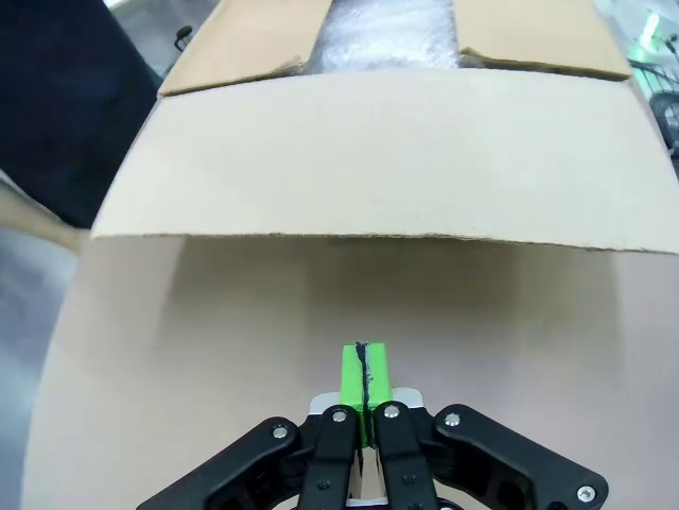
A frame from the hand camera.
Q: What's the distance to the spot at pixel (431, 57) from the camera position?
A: 21.8 cm
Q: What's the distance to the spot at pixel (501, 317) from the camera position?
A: 24.2 cm
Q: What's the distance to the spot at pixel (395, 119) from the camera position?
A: 18.6 cm
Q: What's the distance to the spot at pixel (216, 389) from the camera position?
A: 26.2 cm
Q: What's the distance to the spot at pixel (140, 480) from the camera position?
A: 24.1 cm
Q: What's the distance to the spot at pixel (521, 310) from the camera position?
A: 24.0 cm
